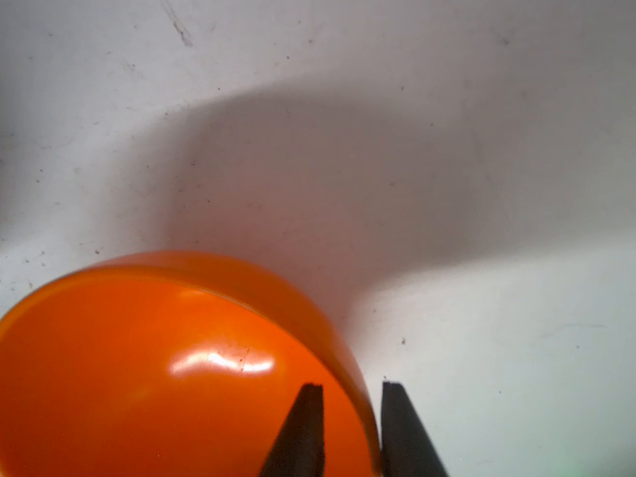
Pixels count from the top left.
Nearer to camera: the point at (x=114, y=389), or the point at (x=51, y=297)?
The point at (x=51, y=297)

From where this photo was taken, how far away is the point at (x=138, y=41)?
About 11.2 centimeters

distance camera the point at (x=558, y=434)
About 14.7 centimeters

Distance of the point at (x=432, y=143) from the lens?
About 10.9 centimeters

